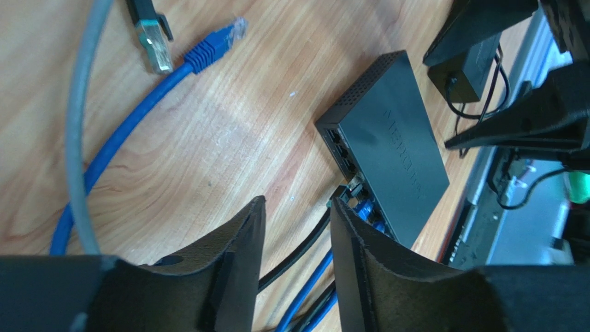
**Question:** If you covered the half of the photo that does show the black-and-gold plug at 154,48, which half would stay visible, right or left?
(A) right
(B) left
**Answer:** A

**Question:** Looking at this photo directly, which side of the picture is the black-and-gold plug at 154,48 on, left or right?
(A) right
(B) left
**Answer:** B

